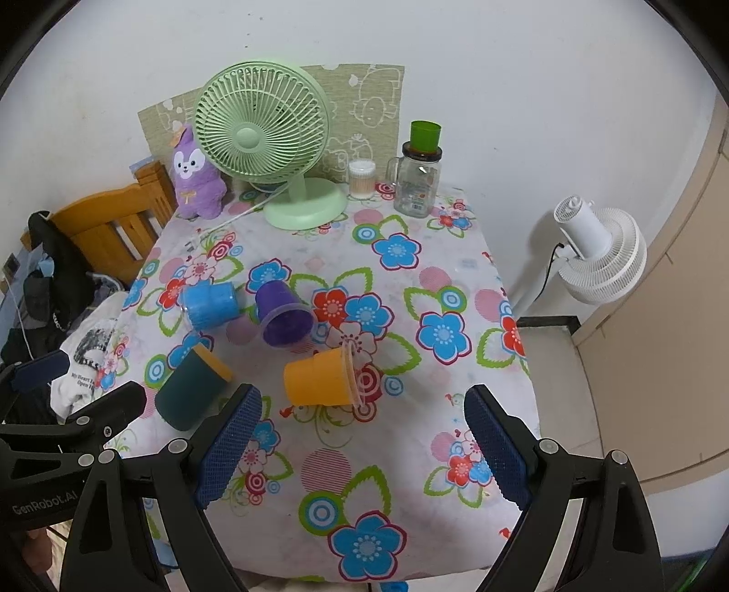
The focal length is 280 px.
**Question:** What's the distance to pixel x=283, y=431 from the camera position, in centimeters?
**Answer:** Its depth is about 30.9 cm.

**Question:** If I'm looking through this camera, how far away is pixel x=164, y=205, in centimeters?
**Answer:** Depth: 54.9 cm.

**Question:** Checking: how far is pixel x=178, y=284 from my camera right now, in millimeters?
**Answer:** Somewhere near 439 mm.

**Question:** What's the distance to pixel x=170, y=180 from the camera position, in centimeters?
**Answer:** The depth is 53.6 cm.

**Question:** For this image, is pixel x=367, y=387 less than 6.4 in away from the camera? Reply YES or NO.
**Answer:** NO

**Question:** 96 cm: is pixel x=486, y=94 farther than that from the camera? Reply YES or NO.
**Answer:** NO

